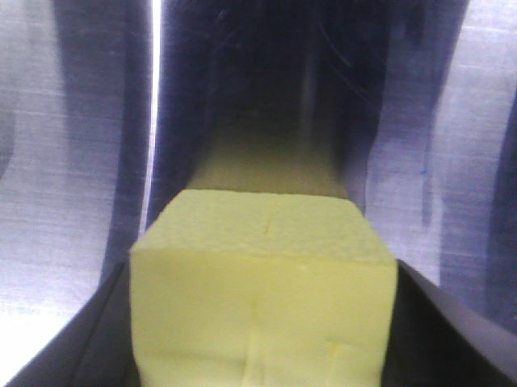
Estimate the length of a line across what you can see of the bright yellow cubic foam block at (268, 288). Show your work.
Actual size: about 5.0 cm
Opposite edges: (131, 288), (394, 288)
Size in the image = 394 - 131 = 263 px
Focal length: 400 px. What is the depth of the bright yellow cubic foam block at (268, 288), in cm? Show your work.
Distance from the camera = focal length * actual size / size in the image = 400 * 5.0 / 263 = 7.6 cm
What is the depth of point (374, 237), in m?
0.09
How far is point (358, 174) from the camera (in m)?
0.14
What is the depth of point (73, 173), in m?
0.14
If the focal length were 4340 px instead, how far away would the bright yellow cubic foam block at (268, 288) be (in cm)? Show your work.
Distance from the camera = focal length * actual size / size in the image = 4340 * 5.0 / 263 = 82.5 cm
